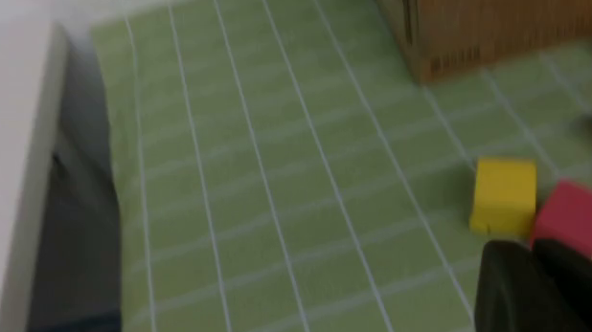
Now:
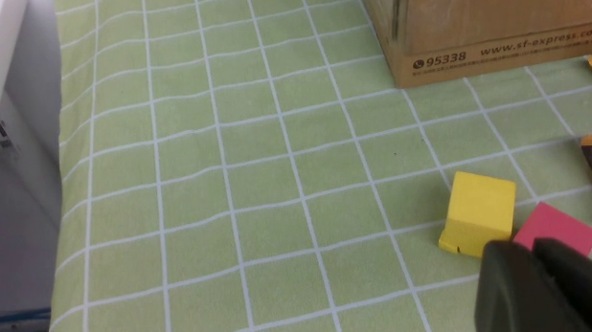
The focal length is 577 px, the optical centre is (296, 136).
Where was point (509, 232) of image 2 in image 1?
[533, 210]
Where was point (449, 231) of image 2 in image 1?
[478, 212]
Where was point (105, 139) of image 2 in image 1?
[154, 160]
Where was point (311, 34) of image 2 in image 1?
[333, 46]
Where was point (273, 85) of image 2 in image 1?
[302, 97]
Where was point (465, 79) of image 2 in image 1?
[482, 69]
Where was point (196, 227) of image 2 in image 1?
[244, 230]
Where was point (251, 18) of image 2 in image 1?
[275, 37]
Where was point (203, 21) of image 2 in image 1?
[231, 47]
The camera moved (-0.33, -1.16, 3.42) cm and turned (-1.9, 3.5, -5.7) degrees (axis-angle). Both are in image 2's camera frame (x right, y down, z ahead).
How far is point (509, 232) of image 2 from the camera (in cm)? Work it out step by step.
Match in image 1: (533, 210)
Lens distortion: small
Without the rotation = (533, 210) rotated by (1.9, -3.5, 5.7) degrees = (485, 210)
Disparity in x = 485 - 509 = -24 px
Pixels from centre = 485 - 296 = 189 px
Depth = (focal length * move right - pixels from centre * move ahead) / disparity = (577 * (-0.33) - 189 * 3.42) / (-24) = (-190.41 - 646.38) / (-24) = -836.79 / (-24) = 34.9 cm
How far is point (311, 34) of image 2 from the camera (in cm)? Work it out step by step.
Match in image 1: (333, 46)
Lens distortion: small
Without the rotation = (333, 46) rotated by (1.9, -3.5, 5.7) degrees = (308, 29)
Disparity in y = 29 - 34 = -5 px, too small to triangulate
Depth ≈ 52.4 cm
